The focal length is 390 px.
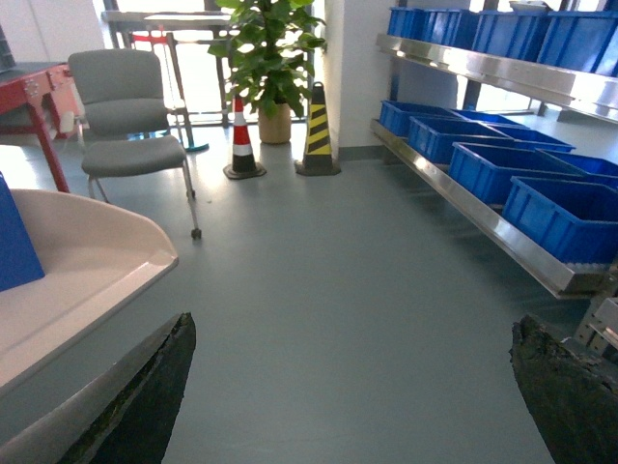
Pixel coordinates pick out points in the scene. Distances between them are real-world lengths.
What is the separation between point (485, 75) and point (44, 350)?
171.9cm

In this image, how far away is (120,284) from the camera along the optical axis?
0.920 ft

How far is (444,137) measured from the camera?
2033mm

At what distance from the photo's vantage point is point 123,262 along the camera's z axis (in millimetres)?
312

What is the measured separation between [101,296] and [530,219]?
5.000 feet

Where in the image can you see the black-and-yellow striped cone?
[318,130]

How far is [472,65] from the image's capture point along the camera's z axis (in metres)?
1.615

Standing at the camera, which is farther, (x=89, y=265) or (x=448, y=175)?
(x=448, y=175)

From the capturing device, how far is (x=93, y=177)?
6.314ft

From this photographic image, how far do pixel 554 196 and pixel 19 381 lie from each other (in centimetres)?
177.7

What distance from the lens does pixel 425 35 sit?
2093mm

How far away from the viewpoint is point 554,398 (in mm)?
83

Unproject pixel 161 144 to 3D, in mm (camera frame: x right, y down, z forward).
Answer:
(-816, -509, 2035)

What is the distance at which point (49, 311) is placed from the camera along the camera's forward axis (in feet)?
0.880

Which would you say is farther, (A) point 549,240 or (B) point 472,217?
(B) point 472,217

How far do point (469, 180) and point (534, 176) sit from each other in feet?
0.875

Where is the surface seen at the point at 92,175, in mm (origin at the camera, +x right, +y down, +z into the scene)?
(-1065, -310, 1826)

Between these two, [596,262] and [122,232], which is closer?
[122,232]
